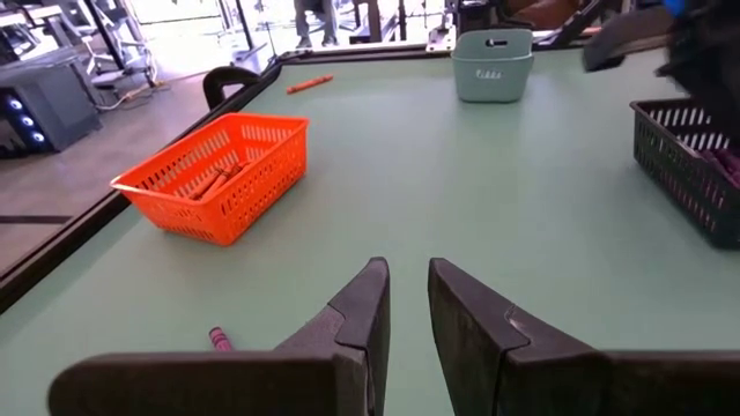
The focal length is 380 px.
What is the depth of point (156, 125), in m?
2.919
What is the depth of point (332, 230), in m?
0.344
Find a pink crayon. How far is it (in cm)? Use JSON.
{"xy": [220, 340], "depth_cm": 25.5}
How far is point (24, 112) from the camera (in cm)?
250.7
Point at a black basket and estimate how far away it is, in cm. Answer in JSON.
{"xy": [676, 116], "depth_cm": 34.2}
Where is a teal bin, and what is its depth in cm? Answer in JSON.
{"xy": [483, 69], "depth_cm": 51.1}
